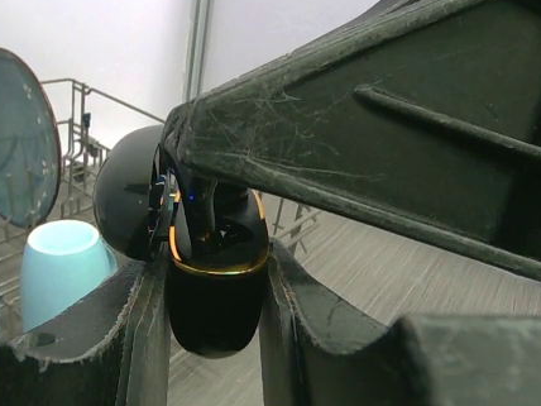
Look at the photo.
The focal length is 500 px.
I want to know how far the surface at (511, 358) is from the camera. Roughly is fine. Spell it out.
three centimetres
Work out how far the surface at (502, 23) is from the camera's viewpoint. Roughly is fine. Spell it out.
ten centimetres
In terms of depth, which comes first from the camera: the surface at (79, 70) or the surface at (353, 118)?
the surface at (353, 118)
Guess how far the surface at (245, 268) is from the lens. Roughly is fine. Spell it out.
eleven centimetres
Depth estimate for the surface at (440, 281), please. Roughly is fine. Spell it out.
seventy-one centimetres
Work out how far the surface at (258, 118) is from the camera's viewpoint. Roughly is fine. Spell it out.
nine centimetres
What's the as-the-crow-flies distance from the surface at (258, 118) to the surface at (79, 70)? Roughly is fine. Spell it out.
seventy-eight centimetres
